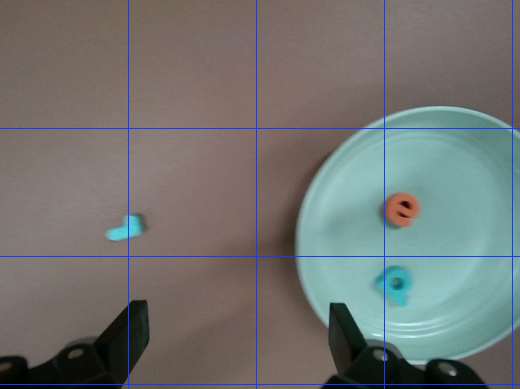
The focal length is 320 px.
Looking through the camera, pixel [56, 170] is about 248 mm away.
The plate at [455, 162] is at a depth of 243 mm.
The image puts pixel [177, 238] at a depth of 256 mm.
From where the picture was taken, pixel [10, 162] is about 247 mm away.
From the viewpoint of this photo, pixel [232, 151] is 247 mm away.
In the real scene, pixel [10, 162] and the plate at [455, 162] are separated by 351 mm, point to point.
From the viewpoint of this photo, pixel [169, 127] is 245 mm away.
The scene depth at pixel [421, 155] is 242 mm.
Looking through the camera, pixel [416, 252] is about 255 mm away.
